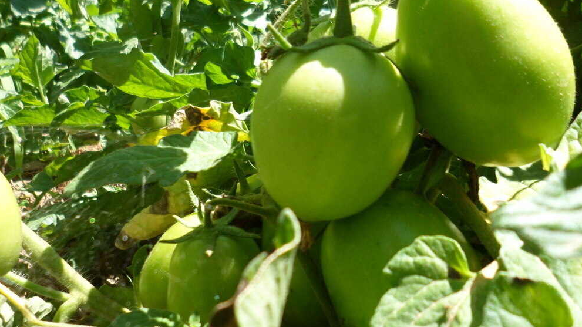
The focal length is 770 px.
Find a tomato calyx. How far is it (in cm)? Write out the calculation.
Position in the image: (343, 41)
Edges: (286, 51), (396, 43)
Size in pixels = √((396 − 286)² + (51 − 43)²) = 110 px
Physical size ≈ 4.1 cm
Distance from the camera = focal length × physical size ÷ size in pixels = 770 × 4.1 ÷ 110 = 28.7 cm
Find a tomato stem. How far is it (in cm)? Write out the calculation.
Position in the image: (68, 274)
Edges: (22, 229), (116, 316)
Size in pixels = √((116 − 22)² + (316 − 229)²) = 128 px
Physical size ≈ 5.7 cm
Distance from the camera = focal length × physical size ÷ size in pixels = 770 × 5.7 ÷ 128 = 34.3 cm
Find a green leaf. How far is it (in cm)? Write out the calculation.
Position in the image: (157, 161)
Edges: (68, 184), (234, 141)
Size in pixels = √((234 − 68)² + (184 − 141)²) = 171 px
Physical size ≈ 7.0 cm
Distance from the camera = focal length × physical size ÷ size in pixels = 770 × 7.0 ÷ 171 = 31.5 cm
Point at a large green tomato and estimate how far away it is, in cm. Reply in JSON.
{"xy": [486, 66], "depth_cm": 27.3}
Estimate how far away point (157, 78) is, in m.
0.403
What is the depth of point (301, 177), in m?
0.265
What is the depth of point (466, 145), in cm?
29.2
